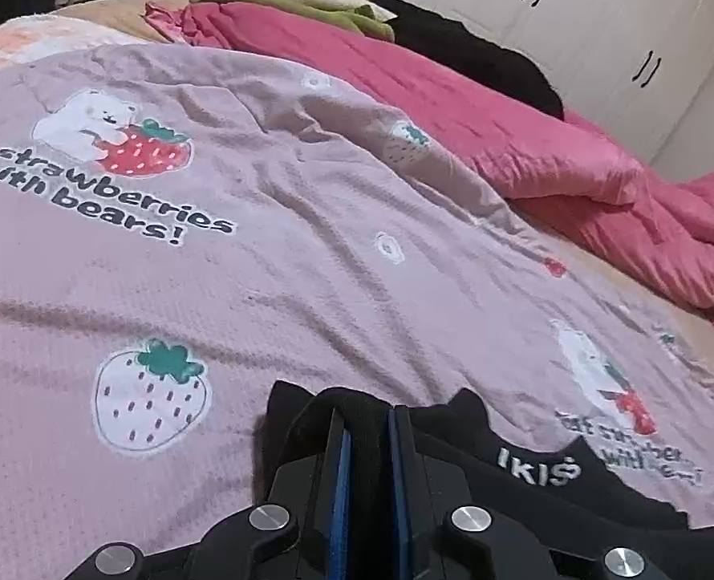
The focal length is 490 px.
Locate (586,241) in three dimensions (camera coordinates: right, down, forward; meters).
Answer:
(0.480, -0.103, 0.952)

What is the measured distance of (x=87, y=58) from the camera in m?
0.486

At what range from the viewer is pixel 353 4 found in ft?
3.175

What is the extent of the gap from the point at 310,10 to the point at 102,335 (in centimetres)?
90.3

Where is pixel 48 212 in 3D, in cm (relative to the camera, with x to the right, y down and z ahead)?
(-21.3, -5.5, 29.0)

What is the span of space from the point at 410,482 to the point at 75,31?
760mm

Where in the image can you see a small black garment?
(593,500)

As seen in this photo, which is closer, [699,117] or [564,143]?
[564,143]

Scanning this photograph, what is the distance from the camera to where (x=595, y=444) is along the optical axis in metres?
0.413

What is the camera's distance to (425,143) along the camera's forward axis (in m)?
0.615

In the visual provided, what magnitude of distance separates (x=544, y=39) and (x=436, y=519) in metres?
2.748

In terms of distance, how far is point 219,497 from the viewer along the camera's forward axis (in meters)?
0.213

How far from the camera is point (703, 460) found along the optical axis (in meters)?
0.484

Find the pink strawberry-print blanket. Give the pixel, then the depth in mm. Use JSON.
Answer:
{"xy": [7, 291], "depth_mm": 225}

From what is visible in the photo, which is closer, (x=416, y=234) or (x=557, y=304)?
(x=416, y=234)

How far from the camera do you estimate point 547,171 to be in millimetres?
799

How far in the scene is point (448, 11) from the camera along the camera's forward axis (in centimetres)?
220.9

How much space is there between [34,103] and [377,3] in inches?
34.55

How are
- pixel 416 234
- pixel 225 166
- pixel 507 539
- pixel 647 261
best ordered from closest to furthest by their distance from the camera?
1. pixel 507 539
2. pixel 225 166
3. pixel 416 234
4. pixel 647 261
